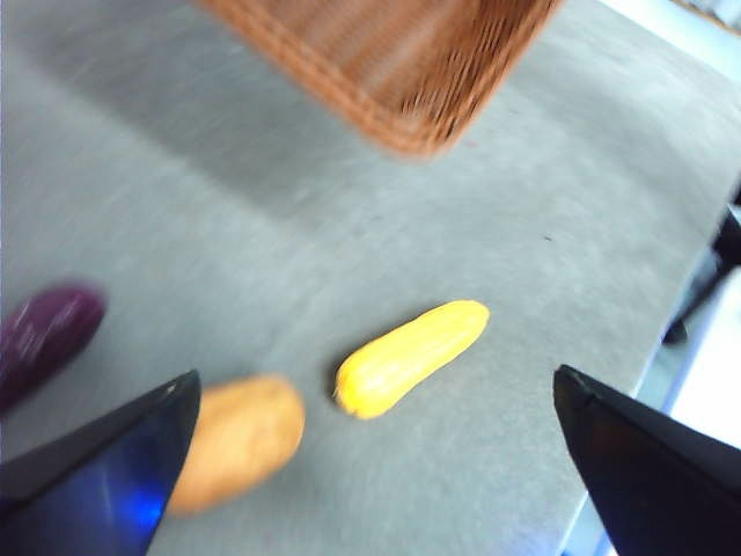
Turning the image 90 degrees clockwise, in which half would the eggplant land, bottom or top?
top
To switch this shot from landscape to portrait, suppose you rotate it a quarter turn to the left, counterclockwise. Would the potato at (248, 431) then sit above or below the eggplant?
above
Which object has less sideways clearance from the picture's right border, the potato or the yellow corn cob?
the yellow corn cob
